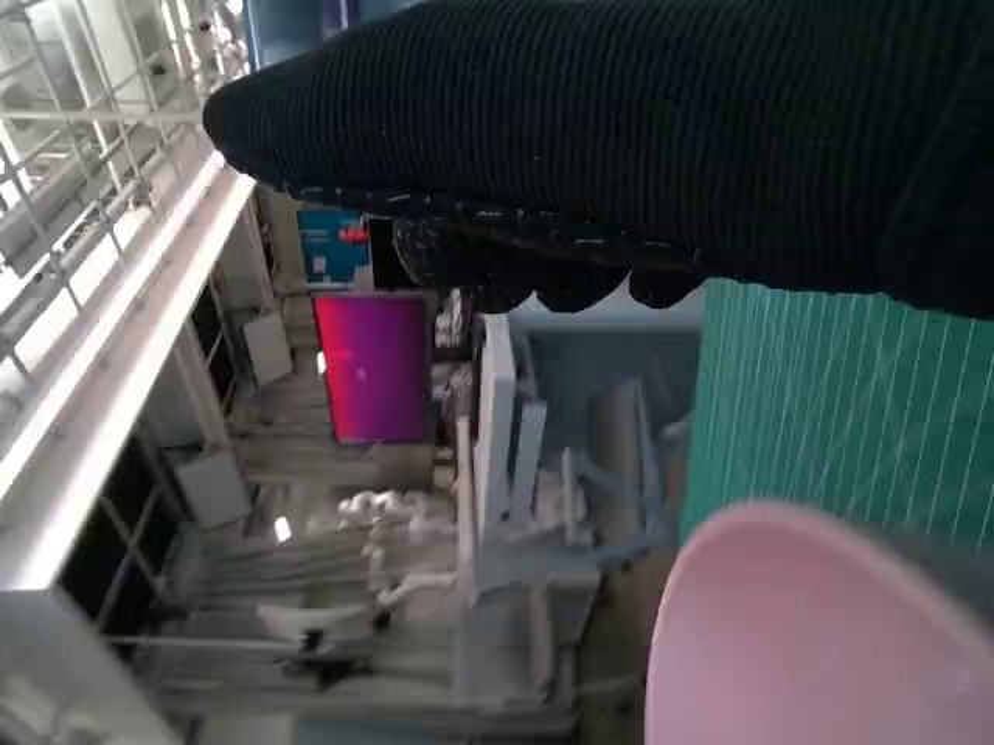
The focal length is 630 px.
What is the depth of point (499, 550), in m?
1.617
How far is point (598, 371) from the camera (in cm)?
182.2
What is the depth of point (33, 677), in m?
2.988
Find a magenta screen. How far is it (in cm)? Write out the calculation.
Position in the image: (373, 365)
Endpoints: (325, 367), (430, 367)
Size in the image = 430 − 325 = 105 px
Real size ≈ 31.9 cm
Distance from the camera = focal length × real size ÷ size in the image = 630 × 31.9 ÷ 105 = 191.4 cm
